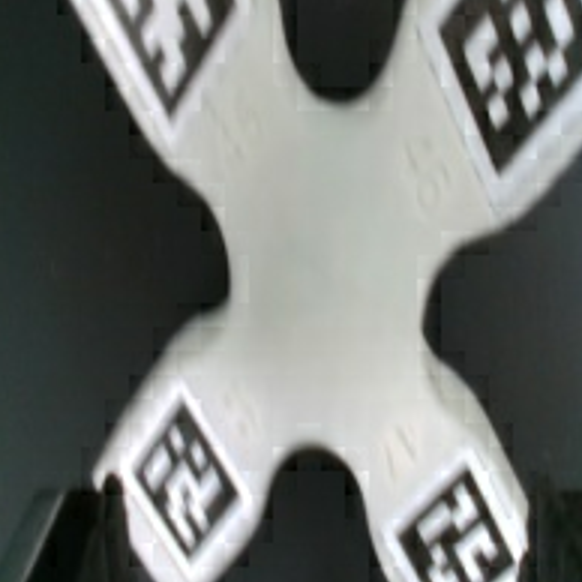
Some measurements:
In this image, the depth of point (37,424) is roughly 0.147 m.
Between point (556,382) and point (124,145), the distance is 0.133 m.
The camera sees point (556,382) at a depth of 0.130 m.
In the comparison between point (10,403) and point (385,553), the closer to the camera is point (385,553).
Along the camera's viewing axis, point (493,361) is 0.133 m out.
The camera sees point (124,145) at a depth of 0.149 m.
